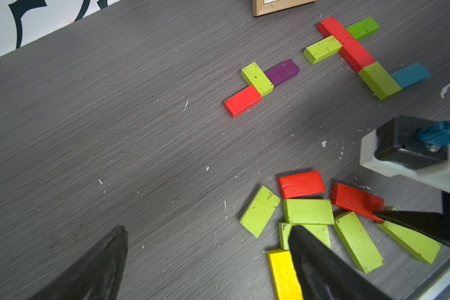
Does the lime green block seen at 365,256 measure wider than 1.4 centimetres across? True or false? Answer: true
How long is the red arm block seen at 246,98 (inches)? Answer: 2.4 inches
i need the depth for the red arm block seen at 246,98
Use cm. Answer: 30.1 centimetres
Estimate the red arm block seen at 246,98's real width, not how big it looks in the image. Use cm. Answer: 3.2 centimetres
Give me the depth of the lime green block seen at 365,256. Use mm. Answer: 216 millimetres
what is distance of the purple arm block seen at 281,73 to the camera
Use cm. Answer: 31.3 centimetres
